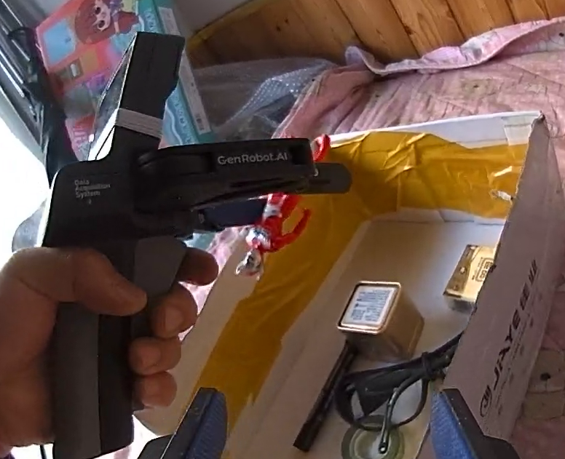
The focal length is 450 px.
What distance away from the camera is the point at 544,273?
267mm

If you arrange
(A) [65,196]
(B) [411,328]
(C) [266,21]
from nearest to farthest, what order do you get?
(A) [65,196], (B) [411,328], (C) [266,21]

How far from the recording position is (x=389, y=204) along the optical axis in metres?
0.450

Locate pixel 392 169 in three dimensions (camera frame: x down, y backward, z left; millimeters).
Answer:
(-58, -407, -101)

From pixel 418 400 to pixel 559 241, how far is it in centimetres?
16.5

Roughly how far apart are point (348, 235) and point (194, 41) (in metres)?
0.701

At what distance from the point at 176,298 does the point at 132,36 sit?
26.72 inches

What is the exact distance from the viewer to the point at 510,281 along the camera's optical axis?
22.2 centimetres

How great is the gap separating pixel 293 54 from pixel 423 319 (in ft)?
2.137

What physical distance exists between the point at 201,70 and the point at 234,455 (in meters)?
0.712

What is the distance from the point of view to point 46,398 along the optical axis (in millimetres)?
179

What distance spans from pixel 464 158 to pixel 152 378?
11.46 inches

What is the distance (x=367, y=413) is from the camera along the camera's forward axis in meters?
0.298

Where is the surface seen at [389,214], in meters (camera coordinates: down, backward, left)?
(-0.017, -0.463, -0.113)

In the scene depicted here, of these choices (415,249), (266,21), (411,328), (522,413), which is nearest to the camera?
(522,413)

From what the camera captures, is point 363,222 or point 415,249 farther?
point 363,222

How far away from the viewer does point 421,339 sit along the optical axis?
34.9 cm

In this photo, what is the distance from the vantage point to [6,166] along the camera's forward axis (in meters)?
4.000

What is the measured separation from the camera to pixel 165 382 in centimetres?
20.4

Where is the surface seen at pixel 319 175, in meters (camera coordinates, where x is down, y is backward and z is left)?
(-0.032, -0.260, -0.022)

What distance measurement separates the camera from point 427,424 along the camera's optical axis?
29.1 centimetres

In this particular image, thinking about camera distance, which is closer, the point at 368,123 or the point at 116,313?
the point at 116,313

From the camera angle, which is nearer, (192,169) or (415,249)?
(192,169)
